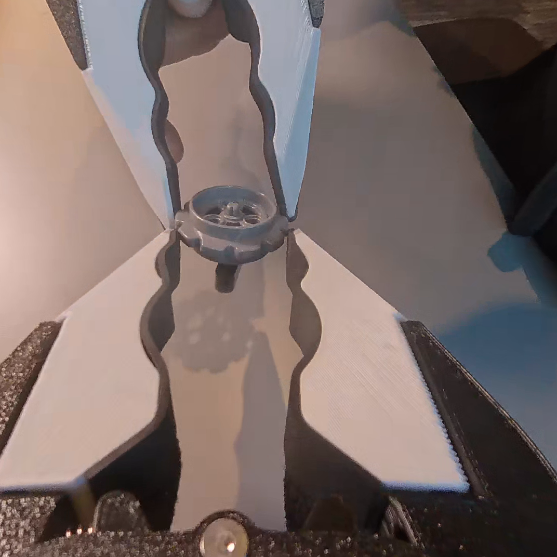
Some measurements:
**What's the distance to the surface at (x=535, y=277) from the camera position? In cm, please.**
23.3 centimetres

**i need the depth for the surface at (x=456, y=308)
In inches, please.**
8.5 inches

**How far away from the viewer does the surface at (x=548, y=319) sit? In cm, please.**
22.1 centimetres

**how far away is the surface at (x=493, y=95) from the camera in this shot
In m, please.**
0.310 metres

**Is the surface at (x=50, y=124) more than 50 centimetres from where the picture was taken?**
No

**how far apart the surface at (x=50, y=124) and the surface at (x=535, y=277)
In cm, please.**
28.8 centimetres

